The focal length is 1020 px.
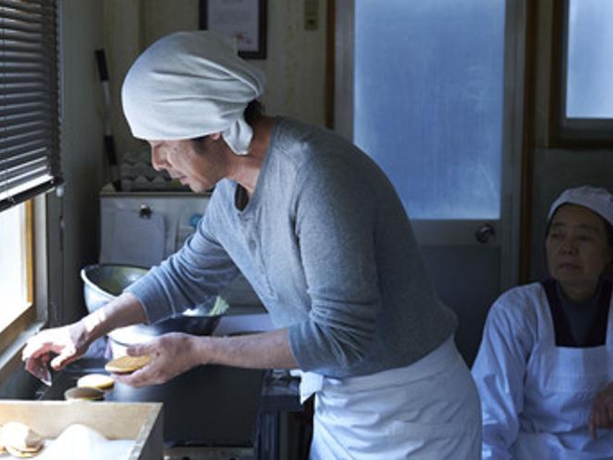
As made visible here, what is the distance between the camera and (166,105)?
1.56 meters

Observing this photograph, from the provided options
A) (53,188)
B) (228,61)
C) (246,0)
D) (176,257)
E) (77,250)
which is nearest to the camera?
(228,61)

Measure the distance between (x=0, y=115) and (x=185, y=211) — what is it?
110 cm

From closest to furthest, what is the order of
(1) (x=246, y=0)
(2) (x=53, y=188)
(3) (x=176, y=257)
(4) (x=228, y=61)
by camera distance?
1. (4) (x=228, y=61)
2. (3) (x=176, y=257)
3. (2) (x=53, y=188)
4. (1) (x=246, y=0)

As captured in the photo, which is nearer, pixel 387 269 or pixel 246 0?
pixel 387 269

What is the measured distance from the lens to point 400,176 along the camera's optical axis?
3975 millimetres

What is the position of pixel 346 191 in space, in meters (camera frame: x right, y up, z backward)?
(0.06, 0.06, -1.60)

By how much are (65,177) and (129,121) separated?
139 centimetres

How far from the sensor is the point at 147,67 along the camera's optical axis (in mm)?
1581

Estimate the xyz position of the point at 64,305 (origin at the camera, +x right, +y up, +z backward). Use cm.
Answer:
(-68, -21, -287)

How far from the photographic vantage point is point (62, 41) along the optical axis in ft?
9.49

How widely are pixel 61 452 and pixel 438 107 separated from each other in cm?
260

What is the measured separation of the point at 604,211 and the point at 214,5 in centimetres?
183

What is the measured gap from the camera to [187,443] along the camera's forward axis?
1.86 m

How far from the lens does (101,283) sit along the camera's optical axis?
2727 millimetres

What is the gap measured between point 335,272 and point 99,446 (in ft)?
1.65

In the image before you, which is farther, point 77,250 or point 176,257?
point 77,250

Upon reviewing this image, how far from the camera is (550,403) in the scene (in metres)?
2.56

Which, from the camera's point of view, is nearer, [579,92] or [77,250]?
[77,250]

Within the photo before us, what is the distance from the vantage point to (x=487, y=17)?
3884mm

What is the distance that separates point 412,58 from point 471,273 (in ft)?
2.87

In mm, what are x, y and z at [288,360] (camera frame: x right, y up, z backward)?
(-29, -206, -1614)

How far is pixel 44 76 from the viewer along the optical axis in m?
2.52
